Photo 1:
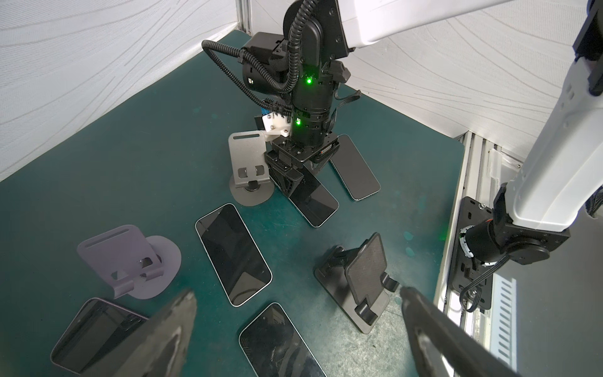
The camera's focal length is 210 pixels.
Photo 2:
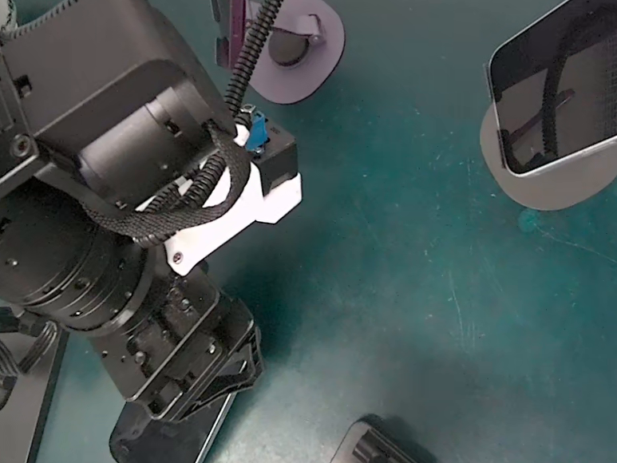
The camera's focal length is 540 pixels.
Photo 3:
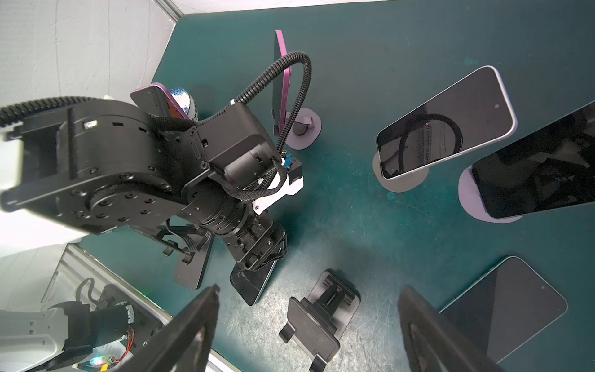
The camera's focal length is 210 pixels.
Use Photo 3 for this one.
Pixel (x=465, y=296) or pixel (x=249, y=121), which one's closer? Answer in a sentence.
Between pixel (x=465, y=296) and pixel (x=249, y=121), the nearer to the camera turns out to be pixel (x=249, y=121).
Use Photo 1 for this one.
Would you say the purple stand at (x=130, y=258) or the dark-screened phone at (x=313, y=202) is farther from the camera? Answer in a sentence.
Between the purple stand at (x=130, y=258) and the dark-screened phone at (x=313, y=202), the more distant from the lens is the dark-screened phone.
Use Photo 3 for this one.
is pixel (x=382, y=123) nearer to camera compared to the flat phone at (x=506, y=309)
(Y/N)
N
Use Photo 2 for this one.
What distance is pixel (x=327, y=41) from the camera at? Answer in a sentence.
Relative to the camera, pixel (x=327, y=41) sits at a depth of 40.9 cm.
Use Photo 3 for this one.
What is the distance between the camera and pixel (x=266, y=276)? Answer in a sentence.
Pixel (x=266, y=276) has a depth from the camera of 38.1 cm.
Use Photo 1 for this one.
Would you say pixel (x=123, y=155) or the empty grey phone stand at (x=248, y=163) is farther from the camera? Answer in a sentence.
Between pixel (x=123, y=155) and the empty grey phone stand at (x=248, y=163), the greater distance from the camera belongs to pixel (x=123, y=155).
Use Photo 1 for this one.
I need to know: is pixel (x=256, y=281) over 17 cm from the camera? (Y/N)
Y
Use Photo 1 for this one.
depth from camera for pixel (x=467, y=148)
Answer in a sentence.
Pixel (x=467, y=148) lies at roughly 53.2 cm from the camera.
